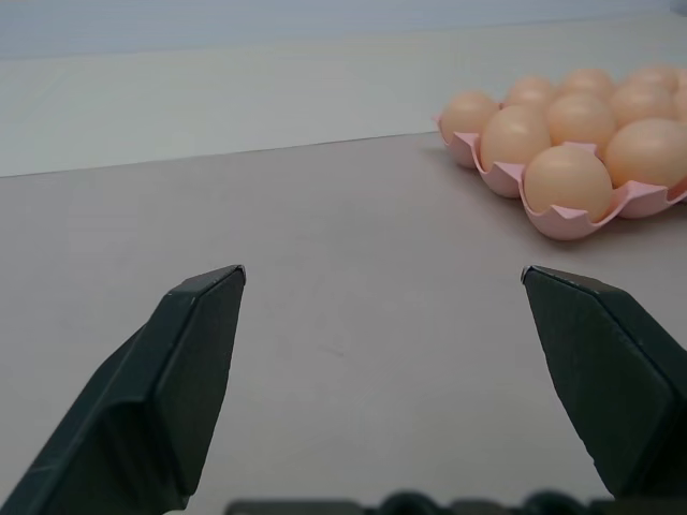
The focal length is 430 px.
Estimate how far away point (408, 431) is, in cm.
13.9
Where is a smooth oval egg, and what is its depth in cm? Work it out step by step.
Position in the image: (516, 134)
Endpoints: (480, 142), (547, 129)
Size in pixels = sqrt((547 - 480)^2 + (142 - 129)^2) = 68 px
True size ≈ 3.7 cm
Distance from the camera = focal length * true size / size in pixels = 430 * 3.7 / 68 = 23.4 cm
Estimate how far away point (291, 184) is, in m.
0.275
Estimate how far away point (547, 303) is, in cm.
9.3
